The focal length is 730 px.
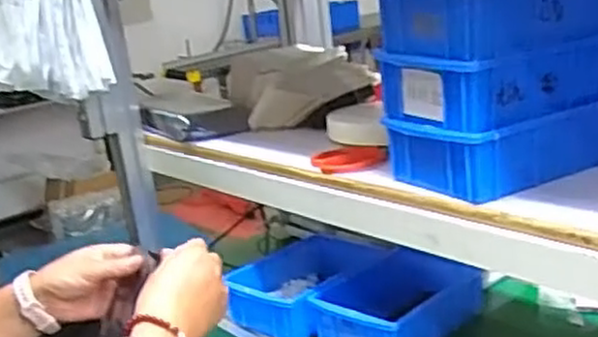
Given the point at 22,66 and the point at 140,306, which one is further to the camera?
the point at 22,66

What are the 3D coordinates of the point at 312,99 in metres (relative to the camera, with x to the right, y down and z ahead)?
(0.016, -0.089, 0.963)

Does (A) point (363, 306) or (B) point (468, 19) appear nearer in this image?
(B) point (468, 19)

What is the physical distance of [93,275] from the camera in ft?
2.374

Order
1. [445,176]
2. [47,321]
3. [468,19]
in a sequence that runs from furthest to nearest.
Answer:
[47,321], [445,176], [468,19]

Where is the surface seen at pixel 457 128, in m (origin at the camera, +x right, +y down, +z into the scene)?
(0.131, -0.033, 0.622)

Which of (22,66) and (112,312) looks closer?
(112,312)

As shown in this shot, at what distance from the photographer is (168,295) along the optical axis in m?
0.610

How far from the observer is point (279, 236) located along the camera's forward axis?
1.287 meters

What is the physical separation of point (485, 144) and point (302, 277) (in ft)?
1.486

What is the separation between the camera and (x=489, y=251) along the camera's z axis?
24.78 inches

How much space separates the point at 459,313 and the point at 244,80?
44.3cm

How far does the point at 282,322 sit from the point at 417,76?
383 millimetres

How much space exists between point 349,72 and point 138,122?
1.017ft

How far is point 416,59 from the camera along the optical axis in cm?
64.6

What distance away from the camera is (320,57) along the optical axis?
3.481 ft

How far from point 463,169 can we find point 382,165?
12.3 centimetres

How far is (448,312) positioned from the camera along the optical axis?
34.38 inches

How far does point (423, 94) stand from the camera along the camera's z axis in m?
0.651

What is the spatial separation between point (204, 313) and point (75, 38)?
0.425m

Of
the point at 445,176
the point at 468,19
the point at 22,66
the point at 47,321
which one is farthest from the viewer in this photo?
the point at 22,66

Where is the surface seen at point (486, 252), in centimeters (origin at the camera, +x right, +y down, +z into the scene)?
(15.9, 7.2, 63.2)

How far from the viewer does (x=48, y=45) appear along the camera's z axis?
0.862 metres
